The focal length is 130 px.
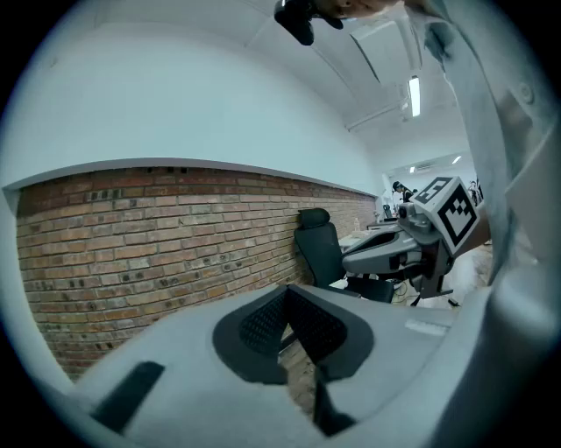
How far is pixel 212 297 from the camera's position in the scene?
636 millimetres

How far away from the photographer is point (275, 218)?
0.991 meters

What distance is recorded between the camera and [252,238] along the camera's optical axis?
85.0 cm

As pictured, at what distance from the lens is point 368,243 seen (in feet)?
0.636

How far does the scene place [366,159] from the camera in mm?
2745

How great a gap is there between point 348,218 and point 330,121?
1.531 metres

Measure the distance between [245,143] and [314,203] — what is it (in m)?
0.860

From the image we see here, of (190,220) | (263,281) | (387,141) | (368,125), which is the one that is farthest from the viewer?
(387,141)

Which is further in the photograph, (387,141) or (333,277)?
(387,141)

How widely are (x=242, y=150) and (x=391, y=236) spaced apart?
801 mm

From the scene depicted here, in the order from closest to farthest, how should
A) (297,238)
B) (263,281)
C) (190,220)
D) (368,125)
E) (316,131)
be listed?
(190,220)
(263,281)
(297,238)
(316,131)
(368,125)

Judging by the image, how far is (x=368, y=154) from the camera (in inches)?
122.24

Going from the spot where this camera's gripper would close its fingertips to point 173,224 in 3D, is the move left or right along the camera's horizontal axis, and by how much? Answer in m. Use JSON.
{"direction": "left", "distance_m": 0.568}

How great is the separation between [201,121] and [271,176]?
607 millimetres

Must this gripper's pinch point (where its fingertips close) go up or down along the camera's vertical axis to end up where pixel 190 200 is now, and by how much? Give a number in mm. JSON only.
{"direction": "up", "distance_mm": 170}

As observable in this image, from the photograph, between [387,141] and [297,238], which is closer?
[297,238]

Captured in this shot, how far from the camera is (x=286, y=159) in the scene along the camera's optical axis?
3.034ft

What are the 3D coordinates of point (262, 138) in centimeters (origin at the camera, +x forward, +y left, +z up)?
(80.3, 13.8, 56.8)

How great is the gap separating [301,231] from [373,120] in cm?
301.6

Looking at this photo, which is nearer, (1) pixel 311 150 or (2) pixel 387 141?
(1) pixel 311 150

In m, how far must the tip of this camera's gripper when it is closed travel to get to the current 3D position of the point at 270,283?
0.875

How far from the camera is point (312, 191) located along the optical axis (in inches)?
52.27

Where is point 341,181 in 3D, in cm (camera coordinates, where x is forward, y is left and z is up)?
(150.5, -71.6, 50.0)

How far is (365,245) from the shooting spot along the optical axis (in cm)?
19.3

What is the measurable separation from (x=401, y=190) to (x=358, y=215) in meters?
1.137

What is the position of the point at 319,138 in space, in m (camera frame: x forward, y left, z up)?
(1.313, -0.410, 0.941)

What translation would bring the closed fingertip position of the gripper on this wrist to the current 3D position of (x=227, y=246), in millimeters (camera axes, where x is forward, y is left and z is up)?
(629, 335, -89)
